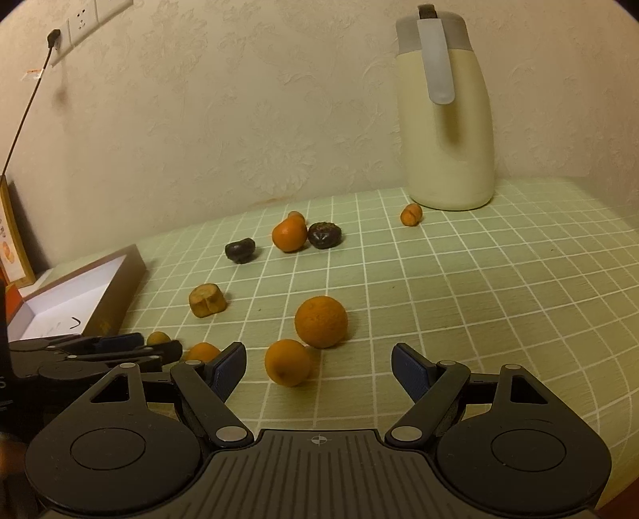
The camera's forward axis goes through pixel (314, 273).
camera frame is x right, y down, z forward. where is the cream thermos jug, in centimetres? (12.4, -17.6, 24.1)
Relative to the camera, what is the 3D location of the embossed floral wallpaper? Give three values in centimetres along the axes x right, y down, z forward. (-21.3, -27.5, 42.1)
